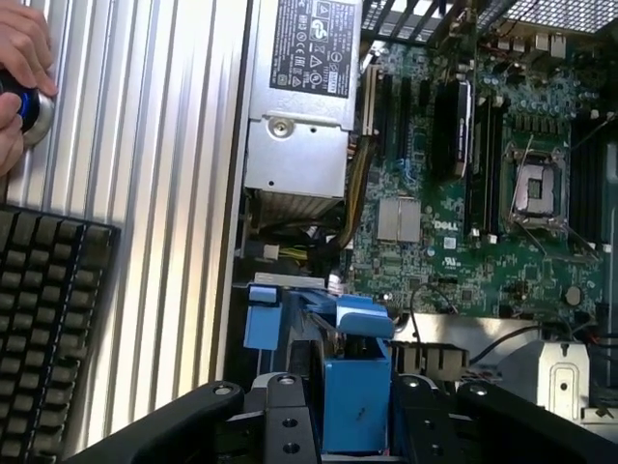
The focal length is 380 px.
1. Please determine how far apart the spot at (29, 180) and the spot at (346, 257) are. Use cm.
32.2 cm.
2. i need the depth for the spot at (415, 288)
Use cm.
39.2 cm.
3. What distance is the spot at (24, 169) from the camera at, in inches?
14.7 in.
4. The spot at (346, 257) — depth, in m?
0.343 m.
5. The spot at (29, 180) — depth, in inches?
14.7 in.
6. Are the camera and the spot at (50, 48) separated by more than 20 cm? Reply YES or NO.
YES.
